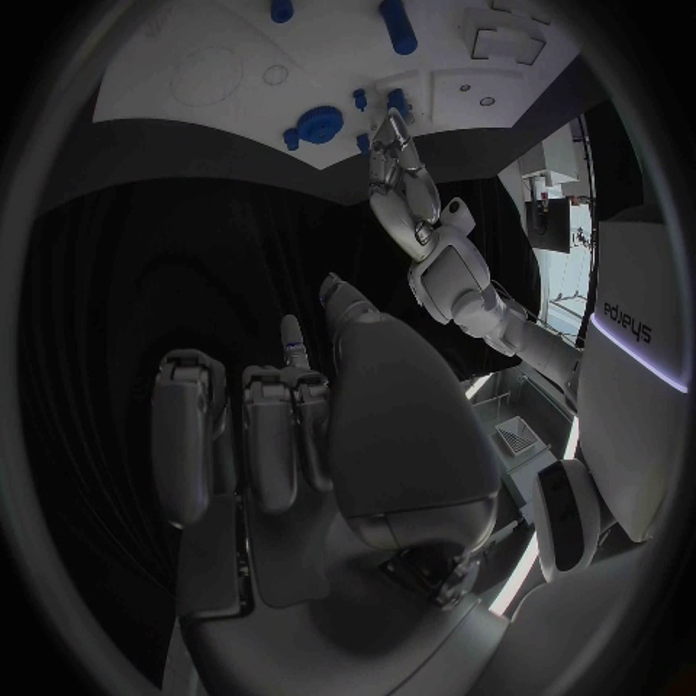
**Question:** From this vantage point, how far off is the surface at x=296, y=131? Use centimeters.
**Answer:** 19.4 cm

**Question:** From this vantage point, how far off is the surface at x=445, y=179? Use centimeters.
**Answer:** 54.0 cm

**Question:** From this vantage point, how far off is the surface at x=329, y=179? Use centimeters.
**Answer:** 43.9 cm

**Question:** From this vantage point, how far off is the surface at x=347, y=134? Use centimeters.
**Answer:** 24.1 cm

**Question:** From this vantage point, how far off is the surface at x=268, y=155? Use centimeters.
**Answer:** 24.2 cm

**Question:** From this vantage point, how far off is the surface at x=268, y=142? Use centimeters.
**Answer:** 20.6 cm

